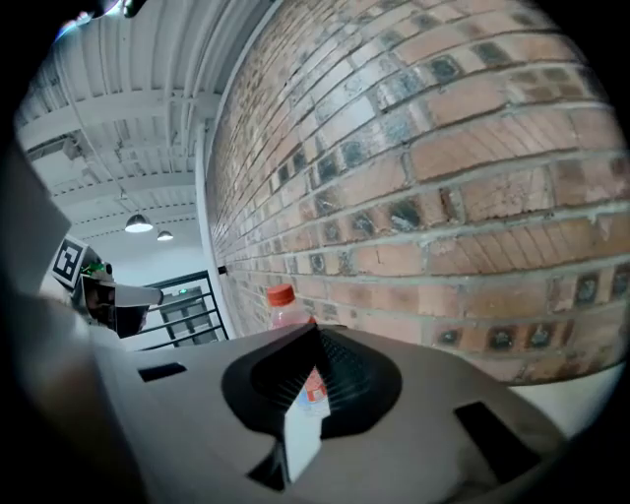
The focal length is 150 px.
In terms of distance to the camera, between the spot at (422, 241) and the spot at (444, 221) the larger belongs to the spot at (422, 241).
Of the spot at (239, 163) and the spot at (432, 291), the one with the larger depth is the spot at (239, 163).
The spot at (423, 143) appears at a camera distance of 140 mm.
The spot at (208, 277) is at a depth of 1280 mm.
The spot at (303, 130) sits 286 mm from the camera.
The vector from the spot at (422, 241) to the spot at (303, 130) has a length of 332 mm.
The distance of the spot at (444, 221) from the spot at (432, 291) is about 95 mm.
